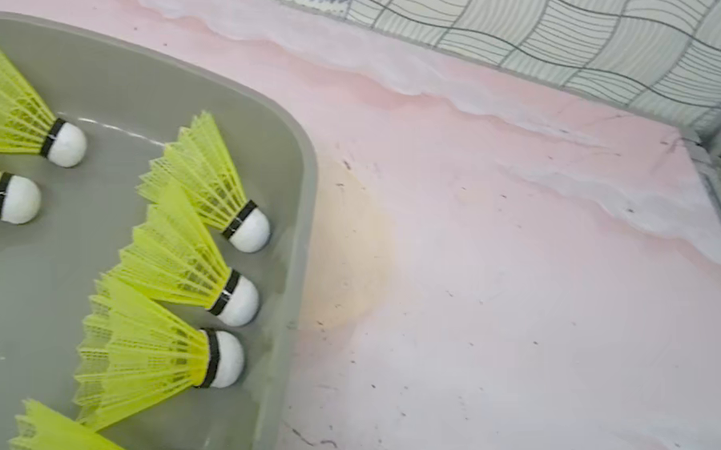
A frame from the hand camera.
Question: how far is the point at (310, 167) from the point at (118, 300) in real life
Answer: 12.9 cm or so.

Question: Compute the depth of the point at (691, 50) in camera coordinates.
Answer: About 59.5 cm from the camera.

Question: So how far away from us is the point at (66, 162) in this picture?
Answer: The depth is 30.1 cm.

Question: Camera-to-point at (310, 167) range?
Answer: Somewhere near 30.1 cm.

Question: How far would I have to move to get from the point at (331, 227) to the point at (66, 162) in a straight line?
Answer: They're about 17.7 cm apart.

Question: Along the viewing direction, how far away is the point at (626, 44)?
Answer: About 58.9 cm.

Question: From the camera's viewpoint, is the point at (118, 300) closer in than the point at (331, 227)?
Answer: Yes.

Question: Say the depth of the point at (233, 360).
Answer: It's roughly 25.7 cm from the lens.

